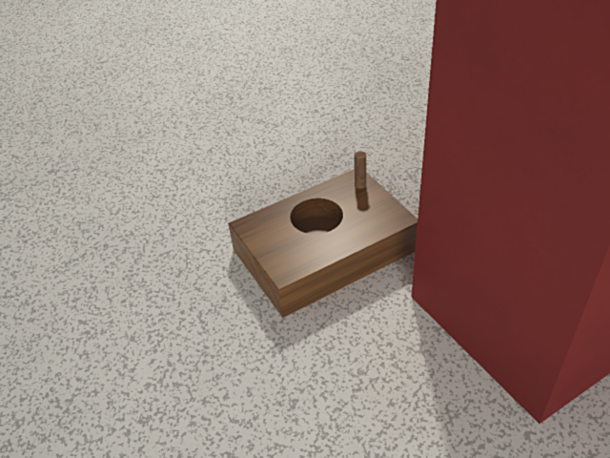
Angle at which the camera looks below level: 44°
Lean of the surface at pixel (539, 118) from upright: 0°
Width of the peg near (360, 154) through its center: 0.6 cm
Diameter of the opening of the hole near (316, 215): 2.4 cm
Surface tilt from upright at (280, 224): 90°
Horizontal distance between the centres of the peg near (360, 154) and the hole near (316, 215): 2.9 cm
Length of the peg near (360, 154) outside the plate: 1.8 cm
